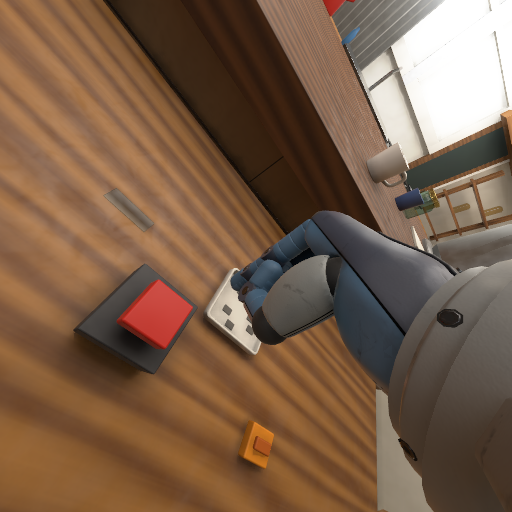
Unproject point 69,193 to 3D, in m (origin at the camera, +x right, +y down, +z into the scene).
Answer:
(-0.255, -0.086, 0.283)

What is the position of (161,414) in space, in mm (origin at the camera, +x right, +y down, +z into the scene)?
(-131, 220, 287)

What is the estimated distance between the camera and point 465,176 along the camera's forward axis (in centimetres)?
301.5

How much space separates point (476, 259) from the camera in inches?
41.42

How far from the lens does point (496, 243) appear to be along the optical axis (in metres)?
1.02

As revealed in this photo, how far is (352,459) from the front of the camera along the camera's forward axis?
56.1 cm

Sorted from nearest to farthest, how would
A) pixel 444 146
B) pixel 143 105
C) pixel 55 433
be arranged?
1. pixel 55 433
2. pixel 143 105
3. pixel 444 146

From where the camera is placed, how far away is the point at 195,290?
0.37 metres

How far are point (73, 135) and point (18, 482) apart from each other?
409 mm

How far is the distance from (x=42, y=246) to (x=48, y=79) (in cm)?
25.7

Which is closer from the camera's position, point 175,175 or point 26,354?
point 26,354

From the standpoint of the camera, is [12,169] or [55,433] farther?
[12,169]

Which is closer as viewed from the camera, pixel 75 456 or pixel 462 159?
pixel 75 456

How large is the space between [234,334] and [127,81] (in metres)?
0.53

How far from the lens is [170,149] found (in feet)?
1.38

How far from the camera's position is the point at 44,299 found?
239mm

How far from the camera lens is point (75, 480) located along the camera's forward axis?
0.22m

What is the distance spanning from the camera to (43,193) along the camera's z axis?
264mm

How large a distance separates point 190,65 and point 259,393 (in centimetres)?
77.3

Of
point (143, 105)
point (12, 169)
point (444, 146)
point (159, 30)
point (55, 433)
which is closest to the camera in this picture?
point (55, 433)

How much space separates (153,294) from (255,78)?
45.8 centimetres

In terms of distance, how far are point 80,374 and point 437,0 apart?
3916 mm

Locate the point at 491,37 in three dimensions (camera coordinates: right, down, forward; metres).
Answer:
(2.520, -2.338, 2.212)
